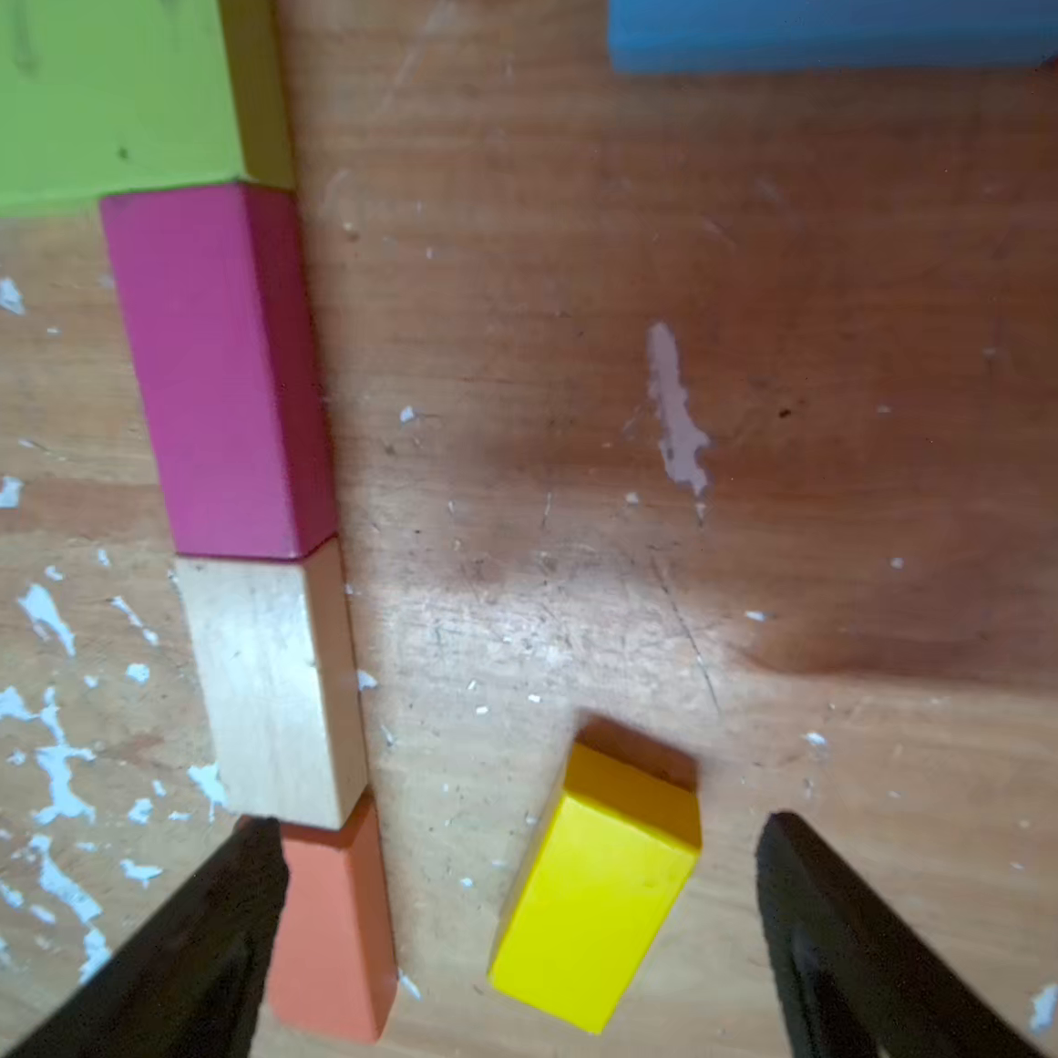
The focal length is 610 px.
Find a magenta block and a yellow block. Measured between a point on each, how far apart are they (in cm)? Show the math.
Magenta block: at (206, 246), depth ≈ 10.4 cm
Yellow block: at (619, 842), depth ≈ 12.1 cm
Difference across the image ≈ 12.6 cm
Depth difference = 12.1 - 10.4 = 1.7 cm
Total distance = √(difference across the image² + depth difference²) = √(12.6² + 1.7²) = 12.7 cm
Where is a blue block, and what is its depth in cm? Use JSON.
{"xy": [692, 18], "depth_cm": 8.0}
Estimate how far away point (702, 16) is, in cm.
8.0
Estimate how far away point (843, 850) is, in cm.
12.8
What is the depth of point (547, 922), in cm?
13.2
